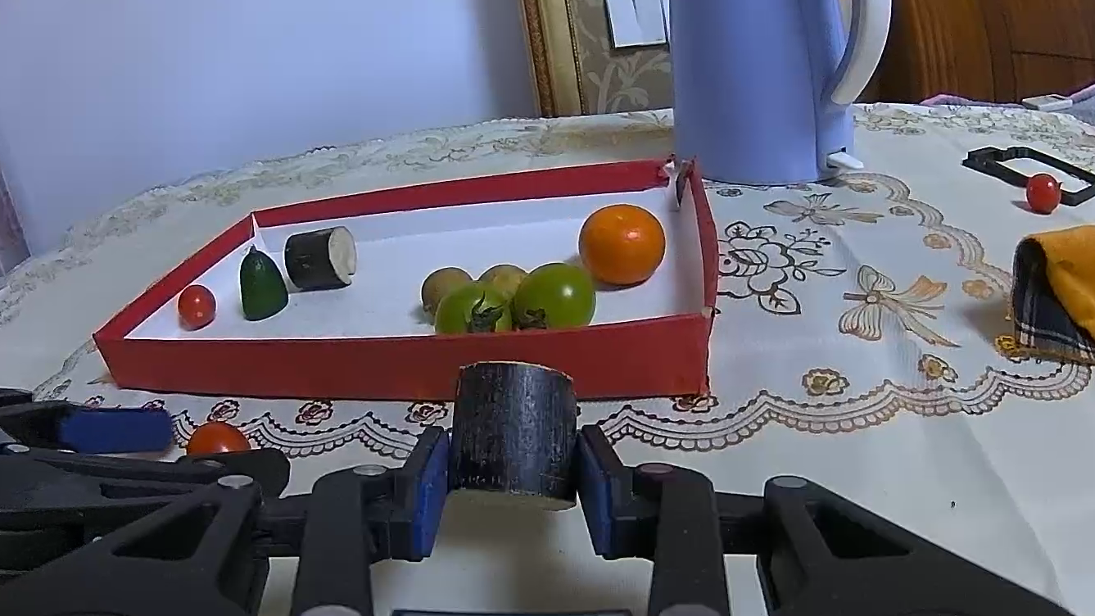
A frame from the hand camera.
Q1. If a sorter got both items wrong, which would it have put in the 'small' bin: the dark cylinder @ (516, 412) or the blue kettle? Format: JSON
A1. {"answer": "the blue kettle"}

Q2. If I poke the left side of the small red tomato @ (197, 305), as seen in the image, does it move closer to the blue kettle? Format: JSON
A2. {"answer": "yes"}

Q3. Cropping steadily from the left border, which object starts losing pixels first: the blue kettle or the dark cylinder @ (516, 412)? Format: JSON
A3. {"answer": "the dark cylinder"}

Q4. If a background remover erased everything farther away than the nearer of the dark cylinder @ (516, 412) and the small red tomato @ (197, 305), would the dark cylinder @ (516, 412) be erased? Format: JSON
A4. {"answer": "no"}

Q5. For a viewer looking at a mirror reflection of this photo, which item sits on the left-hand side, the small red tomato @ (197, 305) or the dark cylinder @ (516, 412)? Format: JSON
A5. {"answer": "the dark cylinder"}

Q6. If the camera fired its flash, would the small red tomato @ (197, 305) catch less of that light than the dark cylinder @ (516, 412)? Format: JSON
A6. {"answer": "yes"}

